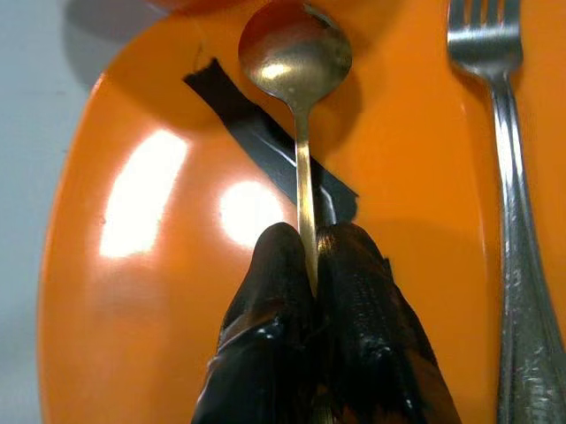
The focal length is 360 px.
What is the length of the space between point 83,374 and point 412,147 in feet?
0.389

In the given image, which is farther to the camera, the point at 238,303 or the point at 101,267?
the point at 101,267

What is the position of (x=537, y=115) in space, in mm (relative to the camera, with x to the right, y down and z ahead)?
(73, -27, 102)

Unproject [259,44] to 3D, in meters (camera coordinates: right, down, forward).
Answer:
(-0.007, -0.052, 0.114)

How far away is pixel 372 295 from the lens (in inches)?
2.58

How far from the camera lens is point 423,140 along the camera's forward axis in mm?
114

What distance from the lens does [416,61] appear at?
0.406ft

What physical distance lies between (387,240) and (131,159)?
0.298 ft

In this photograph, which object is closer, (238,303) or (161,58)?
(238,303)

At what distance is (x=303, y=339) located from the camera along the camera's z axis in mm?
64

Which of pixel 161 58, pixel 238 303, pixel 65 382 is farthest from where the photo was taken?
pixel 161 58

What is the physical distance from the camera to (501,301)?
0.094 metres

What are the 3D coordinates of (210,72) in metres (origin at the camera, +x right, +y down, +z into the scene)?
(-0.026, -0.050, 0.133)

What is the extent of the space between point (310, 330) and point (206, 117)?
0.301ft

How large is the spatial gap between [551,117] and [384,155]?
0.046m

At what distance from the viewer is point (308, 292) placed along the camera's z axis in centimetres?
7.3

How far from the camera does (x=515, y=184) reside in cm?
9.8

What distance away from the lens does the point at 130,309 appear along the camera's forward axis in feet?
0.369

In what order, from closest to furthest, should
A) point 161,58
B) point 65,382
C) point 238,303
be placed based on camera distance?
point 238,303
point 65,382
point 161,58

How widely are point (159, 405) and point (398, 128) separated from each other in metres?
0.111

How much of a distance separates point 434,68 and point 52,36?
174 millimetres

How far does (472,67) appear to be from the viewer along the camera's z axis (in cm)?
11.5
